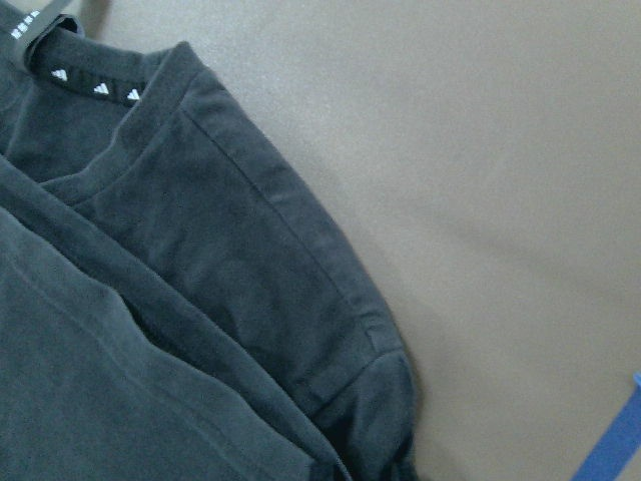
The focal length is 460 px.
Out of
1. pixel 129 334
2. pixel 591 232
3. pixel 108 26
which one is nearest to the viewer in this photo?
pixel 591 232

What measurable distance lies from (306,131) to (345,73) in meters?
0.028

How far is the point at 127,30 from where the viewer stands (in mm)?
213

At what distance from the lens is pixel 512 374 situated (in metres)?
0.154

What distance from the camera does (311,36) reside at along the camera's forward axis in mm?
191

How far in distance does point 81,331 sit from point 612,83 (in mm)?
223

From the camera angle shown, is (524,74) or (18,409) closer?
(524,74)

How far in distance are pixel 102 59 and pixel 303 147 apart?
10.4cm

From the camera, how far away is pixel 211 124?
0.184m

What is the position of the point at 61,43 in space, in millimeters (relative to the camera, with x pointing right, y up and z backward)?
(-118, 88, -209)

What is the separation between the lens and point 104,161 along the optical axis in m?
0.199

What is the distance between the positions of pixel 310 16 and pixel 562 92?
0.336ft

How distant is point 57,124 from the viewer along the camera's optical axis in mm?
211

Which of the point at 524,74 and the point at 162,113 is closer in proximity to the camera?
the point at 524,74

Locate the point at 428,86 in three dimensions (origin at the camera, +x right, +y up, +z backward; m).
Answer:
(0.040, 0.058, -0.176)

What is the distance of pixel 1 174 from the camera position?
207mm

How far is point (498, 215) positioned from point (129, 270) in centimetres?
14.4

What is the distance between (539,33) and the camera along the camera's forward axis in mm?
170

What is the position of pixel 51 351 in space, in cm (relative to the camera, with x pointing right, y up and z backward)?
(-11.3, -4.7, -19.3)

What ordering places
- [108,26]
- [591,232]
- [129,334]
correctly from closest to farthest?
[591,232] < [129,334] < [108,26]

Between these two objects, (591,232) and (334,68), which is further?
(334,68)

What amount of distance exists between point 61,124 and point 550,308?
21.6cm

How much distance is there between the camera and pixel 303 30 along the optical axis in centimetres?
19.2
